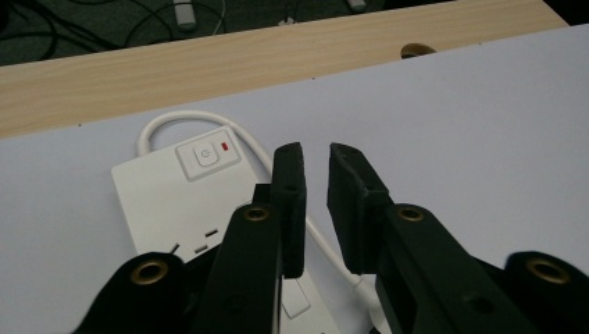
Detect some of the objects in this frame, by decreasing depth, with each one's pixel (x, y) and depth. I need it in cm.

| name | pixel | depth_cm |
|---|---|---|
| black cable | [52, 48] | 112.3 |
| white power strip | [182, 198] | 19.3 |

